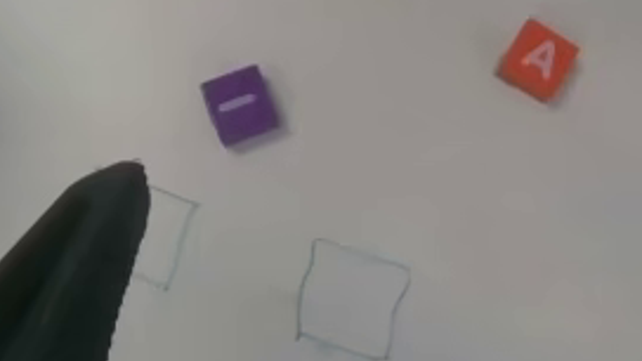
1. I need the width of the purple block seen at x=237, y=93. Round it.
Approx. 3 centimetres.
